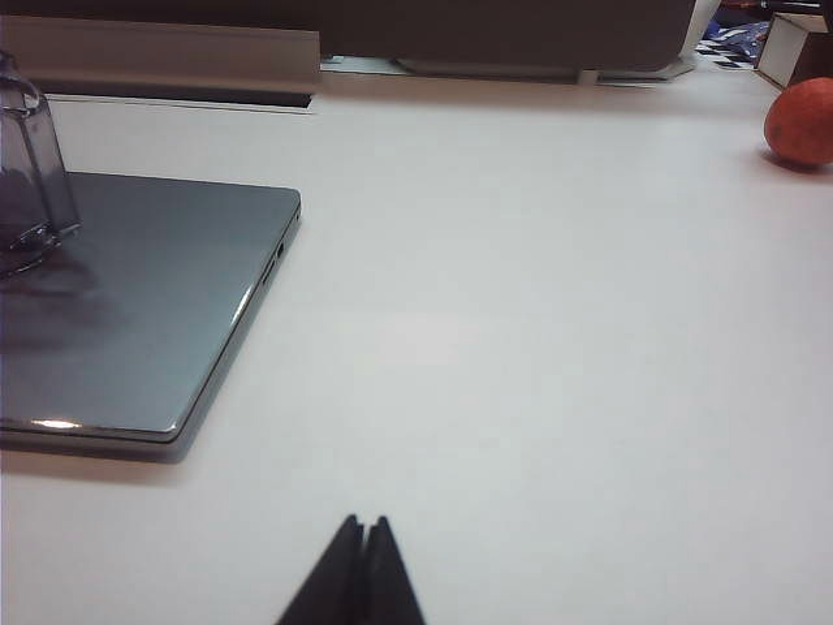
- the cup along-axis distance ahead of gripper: 21 cm
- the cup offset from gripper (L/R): Left: 18 cm
